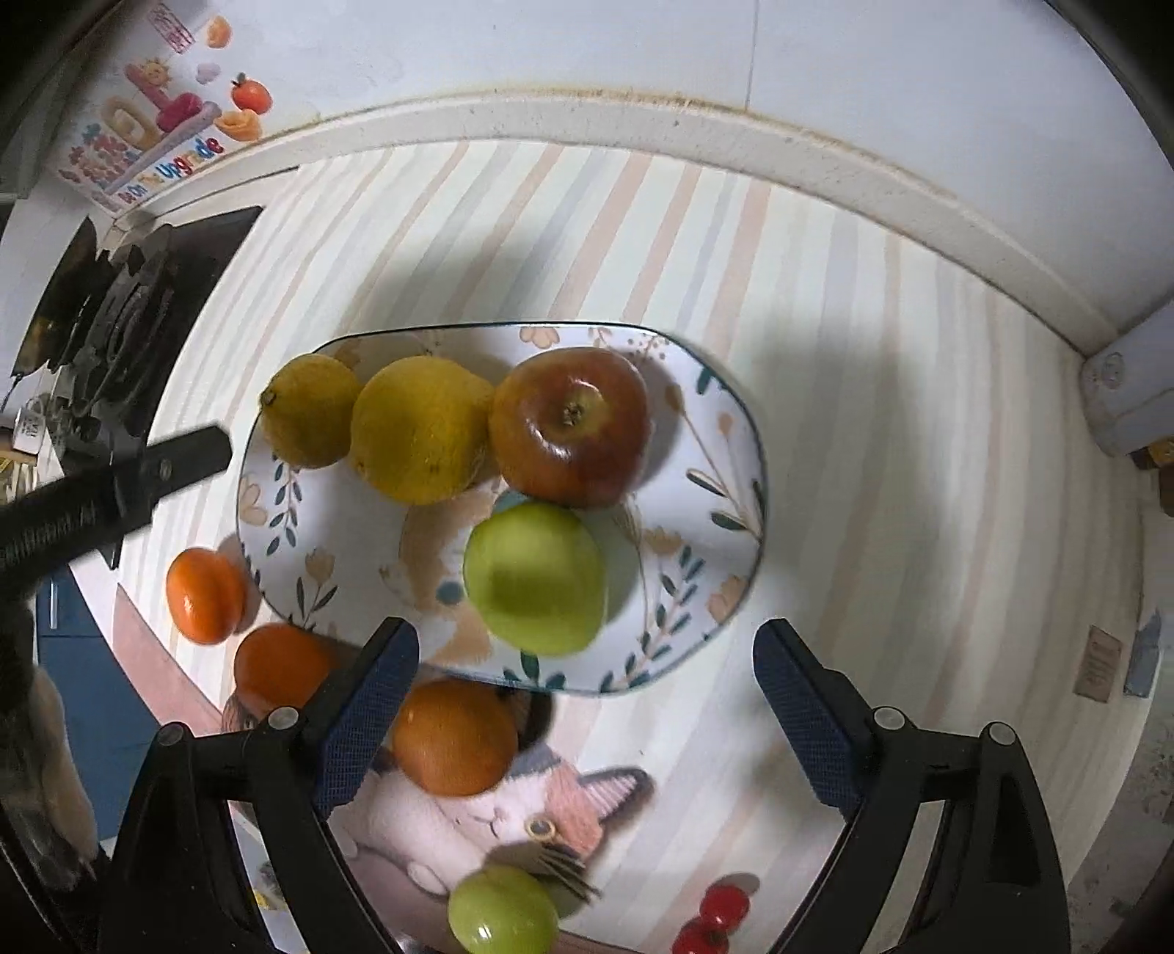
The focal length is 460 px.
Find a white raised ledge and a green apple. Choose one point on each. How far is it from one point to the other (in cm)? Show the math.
White raised ledge: pixel (661, 129), depth ≈ 22.0 cm
Green apple: pixel (536, 580), depth ≈ 15.2 cm
Difference across the image ≈ 27.7 cm
Depth difference = 22.0 - 15.2 = 6.8 cm
Total distance = √(difference across the image² + depth difference²) = √(27.7² + 6.8²) = 28.5 cm
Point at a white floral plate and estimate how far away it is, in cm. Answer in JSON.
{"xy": [705, 470], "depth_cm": 19.2}
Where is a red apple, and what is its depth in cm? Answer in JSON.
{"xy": [571, 426], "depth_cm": 15.3}
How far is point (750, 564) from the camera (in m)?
0.169
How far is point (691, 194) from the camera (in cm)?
23.4
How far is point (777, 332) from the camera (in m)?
0.212
